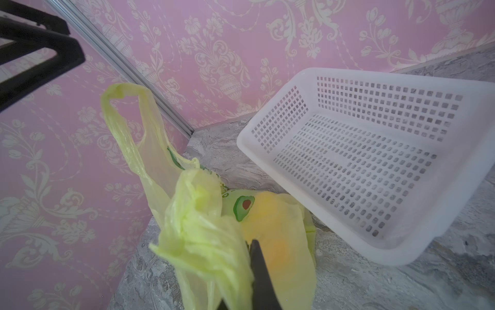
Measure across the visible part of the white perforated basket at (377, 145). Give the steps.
Real size ≈ 26.1 cm
Opposite edges: (314, 214), (432, 77)
Apparent size = sqrt((432 - 314)^2 + (214 - 77)^2) = 181 px
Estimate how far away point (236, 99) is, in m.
0.644
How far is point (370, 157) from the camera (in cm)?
33.9
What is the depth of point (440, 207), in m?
0.178
